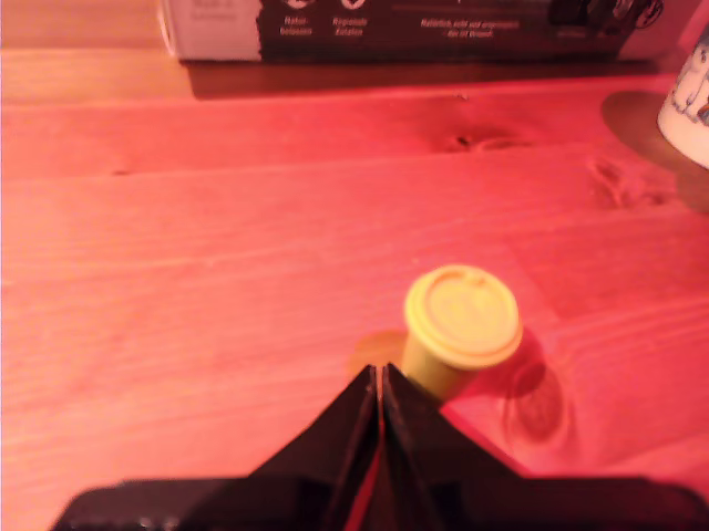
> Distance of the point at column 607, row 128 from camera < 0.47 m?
Yes.
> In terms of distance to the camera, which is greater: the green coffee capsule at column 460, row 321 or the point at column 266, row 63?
The point at column 266, row 63.
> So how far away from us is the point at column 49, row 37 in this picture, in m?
0.241 m.
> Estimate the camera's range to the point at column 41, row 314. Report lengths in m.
0.146 m.
